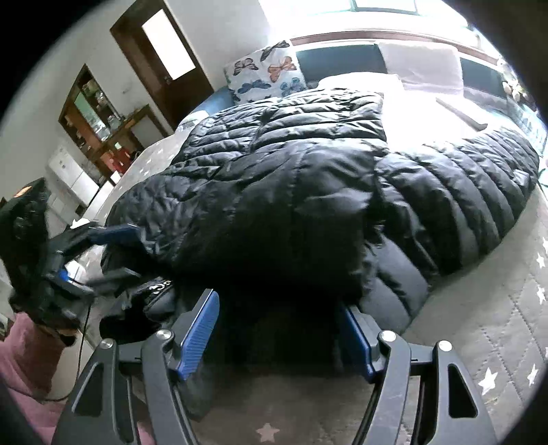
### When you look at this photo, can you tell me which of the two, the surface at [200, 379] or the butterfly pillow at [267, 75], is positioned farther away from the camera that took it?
butterfly pillow at [267, 75]

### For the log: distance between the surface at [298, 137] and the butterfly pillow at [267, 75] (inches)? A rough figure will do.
61

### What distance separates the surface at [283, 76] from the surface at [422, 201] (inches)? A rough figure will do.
68

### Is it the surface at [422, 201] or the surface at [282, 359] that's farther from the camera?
surface at [282, 359]

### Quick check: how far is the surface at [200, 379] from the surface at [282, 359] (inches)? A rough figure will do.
3

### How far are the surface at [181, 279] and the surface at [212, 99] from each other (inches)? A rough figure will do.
65

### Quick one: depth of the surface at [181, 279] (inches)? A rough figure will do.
6

